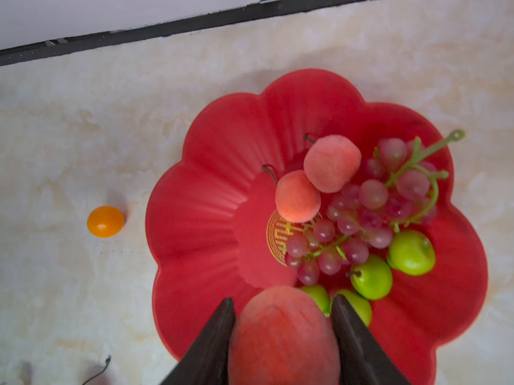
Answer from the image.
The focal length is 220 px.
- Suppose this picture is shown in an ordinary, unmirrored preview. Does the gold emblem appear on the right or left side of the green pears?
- Left
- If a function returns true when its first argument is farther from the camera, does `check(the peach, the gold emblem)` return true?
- No
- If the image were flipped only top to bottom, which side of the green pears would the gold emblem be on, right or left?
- Left
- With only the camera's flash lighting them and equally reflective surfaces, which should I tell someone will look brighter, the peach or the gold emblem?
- The peach
